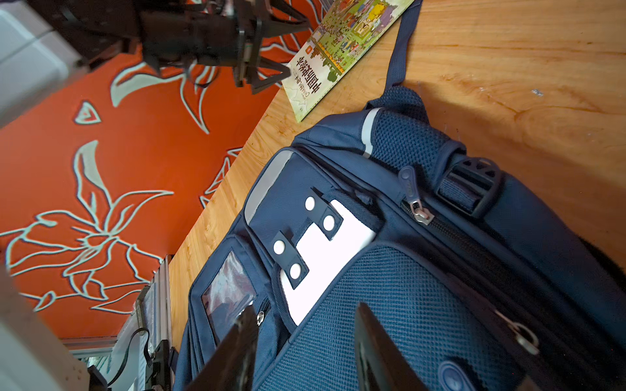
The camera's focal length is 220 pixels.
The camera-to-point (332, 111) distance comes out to 13.8 in.
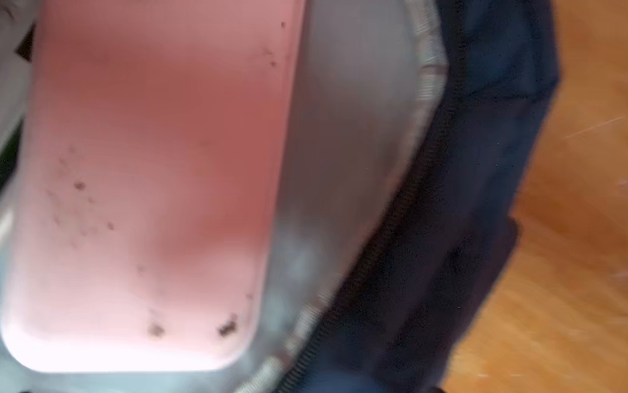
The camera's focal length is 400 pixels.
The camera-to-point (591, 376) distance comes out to 9.6 in.
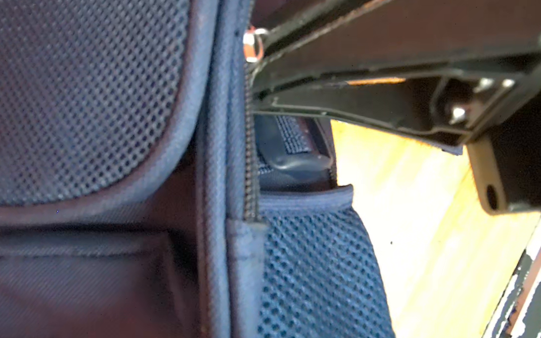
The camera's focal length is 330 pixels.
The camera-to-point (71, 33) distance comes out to 2.8 in.
